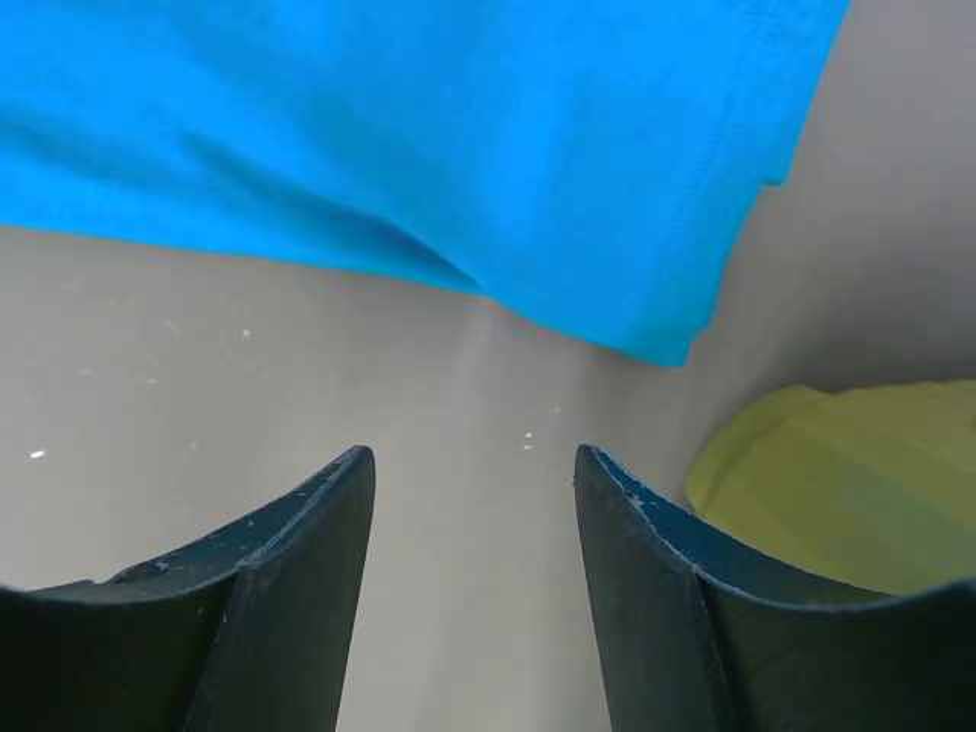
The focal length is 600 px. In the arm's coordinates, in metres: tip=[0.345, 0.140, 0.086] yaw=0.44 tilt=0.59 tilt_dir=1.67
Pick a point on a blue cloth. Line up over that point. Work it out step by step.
Blue cloth: at (565, 159)
Spot straight below the gripper: (430, 365)
Error right in the image ≈ 0.044 m
Error up in the image ≈ 0.071 m
Image right, in the arm's axes = (cos(yaw), sin(yaw)) = (cos(0.44), sin(0.44)) = (0.905, 0.426)
Image up, in the arm's axes = (-sin(yaw), cos(yaw)) = (-0.426, 0.905)
Move = error right × image right + error up × image up = 0.044 × (0.905, 0.426) + 0.071 × (-0.426, 0.905) = (0.010, 0.083) m
Goal = tip + move = (0.345, 0.140) + (0.010, 0.083) = (0.355, 0.223) m
Distance to move = √(0.010² + 0.083²) = 0.084 m
Lined up already (within 0.02 m)? 0.084 ≥ 0.02, so no
